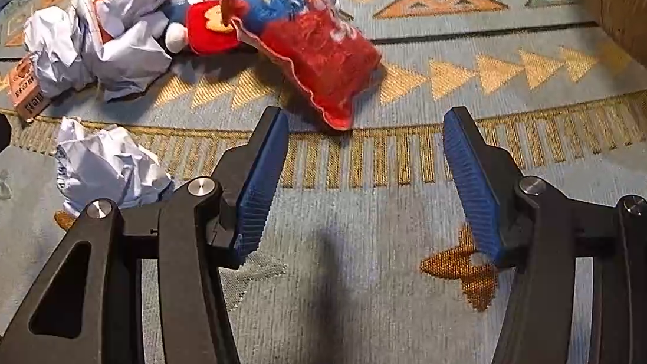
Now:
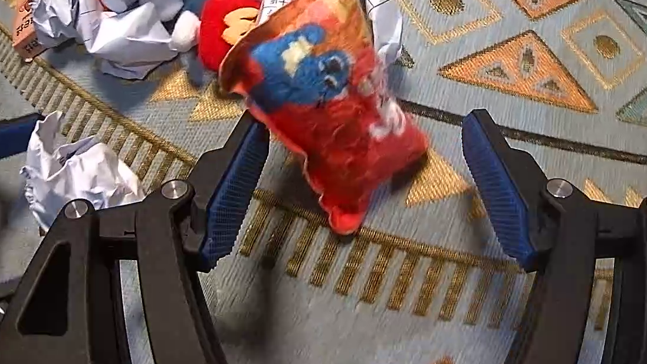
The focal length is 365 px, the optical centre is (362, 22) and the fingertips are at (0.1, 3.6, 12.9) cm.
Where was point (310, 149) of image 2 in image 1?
[293, 55]
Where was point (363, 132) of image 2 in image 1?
[326, 37]
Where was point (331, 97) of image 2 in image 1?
[298, 12]
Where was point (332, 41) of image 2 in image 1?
out of view
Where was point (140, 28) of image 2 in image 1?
[139, 39]
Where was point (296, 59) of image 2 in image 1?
out of view
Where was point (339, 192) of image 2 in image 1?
[325, 94]
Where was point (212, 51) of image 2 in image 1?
[201, 39]
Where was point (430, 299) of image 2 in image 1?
[432, 167]
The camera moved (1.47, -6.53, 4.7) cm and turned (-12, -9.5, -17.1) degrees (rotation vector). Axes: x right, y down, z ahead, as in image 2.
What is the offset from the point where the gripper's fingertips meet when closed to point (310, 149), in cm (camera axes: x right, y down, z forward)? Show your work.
In image 1: (293, 55)
Lens distortion: small
Without the rotation = (293, 55) rotated by (12, 9.5, 17.1) degrees = (358, -33)
Parallax in y = -33 - 149 = -182 px
Pixels from centre = -33 - 22 = -55 px
Depth = (focal length * move down - pixels from centre * move ahead) / parallax = (365 * (-6.53) - (-55) * 4.7) / (-182) = (-2383.45 - (-258.5)) / (-182) = -2124.95 / (-182) = 11.7 cm
Right of the camera ≈ -1.8 cm
Down from the camera ≈ 4.3 cm
From the fingertips = (right, down, depth) - fingertips = (-1.8, 4.3, 11.7) - (0.1, 3.6, 12.9) = (-1.9, 0.7, -1.2) cm
Is that point where the fingertips would close? yes
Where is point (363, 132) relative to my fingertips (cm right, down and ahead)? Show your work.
In image 1: (326, 37)
Lens distortion: small
Without the rotation = (326, 37) rotated by (12, 9.5, 17.1) degrees = (395, -41)
Parallax in y = -41 - 132 = -173 px
Pixels from centre = -41 - 22 = -63 px
Depth = (focal length * move down - pixels from centre * move ahead) / parallax = (365 * (-6.53) - (-63) * 4.7) / (-173) = (-2383.45 - (-296.1)) / (-173) = -2087.35 / (-173) = 12.1 cm
Right of the camera = (x - centre x) * depth / focal length = (363 - 362) * 12.1 / 365 = 0.0 cm
Down from the camera = (y - centre y) * depth / focal length = (132 - 22) * 12.1 / 365 = 3.6 cm
From the fingertips = (right, down, depth) - fingertips = (0.0, 3.6, 12.1) - (0.1, 3.6, 12.9) = (-0.1, 0.0, -0.8) cm
Is that point where the fingertips would close? yes
